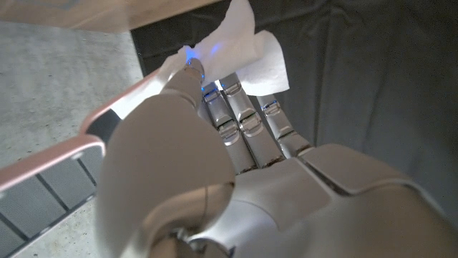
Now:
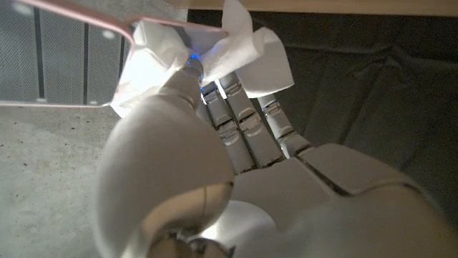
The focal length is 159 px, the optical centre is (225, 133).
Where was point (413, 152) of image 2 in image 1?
[379, 83]
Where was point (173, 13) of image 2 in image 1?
[116, 40]
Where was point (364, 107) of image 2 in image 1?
[326, 60]
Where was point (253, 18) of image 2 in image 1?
[197, 15]
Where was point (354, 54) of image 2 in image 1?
[301, 15]
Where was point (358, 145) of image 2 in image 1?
[333, 95]
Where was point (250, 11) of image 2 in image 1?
[191, 9]
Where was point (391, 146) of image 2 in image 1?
[360, 86]
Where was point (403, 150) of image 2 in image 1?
[371, 84]
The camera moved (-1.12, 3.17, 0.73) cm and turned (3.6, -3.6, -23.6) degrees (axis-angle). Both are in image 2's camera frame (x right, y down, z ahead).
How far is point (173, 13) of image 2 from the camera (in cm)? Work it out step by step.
Match in image 1: (116, 40)
Lens distortion: small, but non-square pixels can throw off triangulation
Estimated depth ≈ 78.3 cm
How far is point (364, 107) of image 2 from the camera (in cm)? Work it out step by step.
Match in image 1: (326, 60)
Lens distortion: small, but non-square pixels can throw off triangulation
Estimated depth ≈ 35.4 cm
